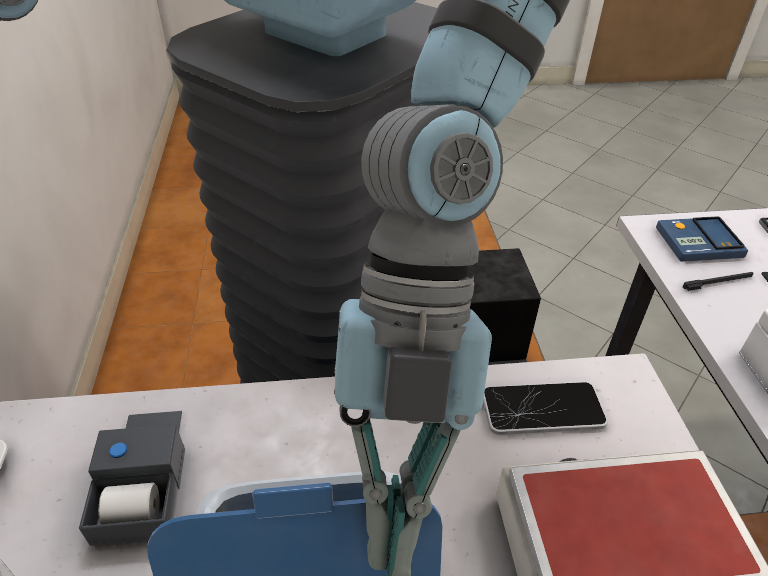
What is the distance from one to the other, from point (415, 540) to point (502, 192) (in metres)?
2.46

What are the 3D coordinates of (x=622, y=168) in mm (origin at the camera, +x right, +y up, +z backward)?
(1089, 546, -2879)

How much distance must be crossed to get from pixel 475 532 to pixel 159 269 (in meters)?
1.90

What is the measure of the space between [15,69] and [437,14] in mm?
1591

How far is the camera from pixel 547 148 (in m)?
3.01

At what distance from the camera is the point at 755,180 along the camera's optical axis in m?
2.82

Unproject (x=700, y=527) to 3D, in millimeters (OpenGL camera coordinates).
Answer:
(302, -229, -602)

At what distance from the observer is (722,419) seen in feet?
6.03

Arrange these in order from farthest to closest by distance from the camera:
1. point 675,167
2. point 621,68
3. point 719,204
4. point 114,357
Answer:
point 621,68, point 675,167, point 719,204, point 114,357

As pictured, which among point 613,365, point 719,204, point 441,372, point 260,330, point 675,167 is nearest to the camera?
point 441,372

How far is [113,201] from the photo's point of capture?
2.23 metres

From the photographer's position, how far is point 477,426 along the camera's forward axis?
77.2 cm

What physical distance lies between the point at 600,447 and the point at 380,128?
559 millimetres

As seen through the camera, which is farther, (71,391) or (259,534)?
(71,391)

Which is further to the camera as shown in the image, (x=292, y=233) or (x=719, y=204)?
(x=719, y=204)

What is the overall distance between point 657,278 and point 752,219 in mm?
306

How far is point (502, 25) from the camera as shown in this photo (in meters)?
0.32

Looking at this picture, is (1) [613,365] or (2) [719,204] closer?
(1) [613,365]

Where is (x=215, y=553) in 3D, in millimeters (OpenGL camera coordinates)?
(-112, -176, -418)

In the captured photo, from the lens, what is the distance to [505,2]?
316 millimetres

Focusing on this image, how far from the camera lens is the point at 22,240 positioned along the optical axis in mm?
1537

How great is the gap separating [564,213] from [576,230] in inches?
4.69

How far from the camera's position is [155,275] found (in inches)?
89.80
